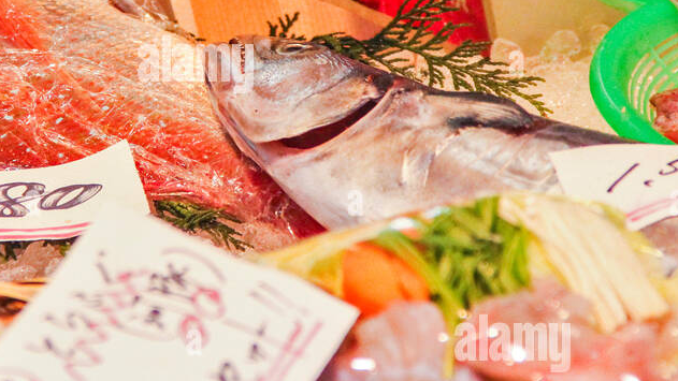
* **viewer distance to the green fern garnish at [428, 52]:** 0.955 metres.
